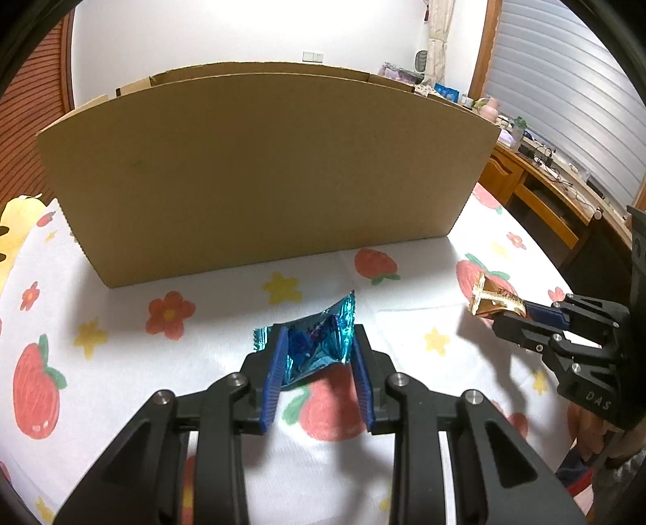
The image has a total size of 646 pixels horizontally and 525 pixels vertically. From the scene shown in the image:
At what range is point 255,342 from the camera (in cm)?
12.8

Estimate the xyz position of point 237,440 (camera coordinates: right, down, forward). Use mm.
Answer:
(-24, 49, 53)

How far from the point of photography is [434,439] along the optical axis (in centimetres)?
4.9

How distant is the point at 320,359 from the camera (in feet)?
0.370

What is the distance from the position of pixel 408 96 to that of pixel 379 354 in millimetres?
127

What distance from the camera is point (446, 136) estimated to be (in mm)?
134

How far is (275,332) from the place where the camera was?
107mm

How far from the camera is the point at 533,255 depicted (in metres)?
0.247

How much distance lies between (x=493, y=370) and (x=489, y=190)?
53.75 inches

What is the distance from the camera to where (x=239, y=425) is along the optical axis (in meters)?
0.062

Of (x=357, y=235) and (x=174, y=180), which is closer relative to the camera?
(x=174, y=180)

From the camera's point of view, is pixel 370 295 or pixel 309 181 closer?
pixel 309 181

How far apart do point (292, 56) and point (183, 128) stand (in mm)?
2056

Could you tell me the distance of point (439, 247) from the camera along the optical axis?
217 millimetres

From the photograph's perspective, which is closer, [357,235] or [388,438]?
[388,438]

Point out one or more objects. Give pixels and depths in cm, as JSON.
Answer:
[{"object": "shiny blue snack packet", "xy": [316, 348], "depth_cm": 11.5}, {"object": "gold packet", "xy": [492, 301], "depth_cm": 13.9}, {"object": "cardboard box", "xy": [260, 176], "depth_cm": 12.0}]

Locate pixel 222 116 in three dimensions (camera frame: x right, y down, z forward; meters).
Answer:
(-0.043, -0.063, 0.088)

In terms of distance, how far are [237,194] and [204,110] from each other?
50 mm
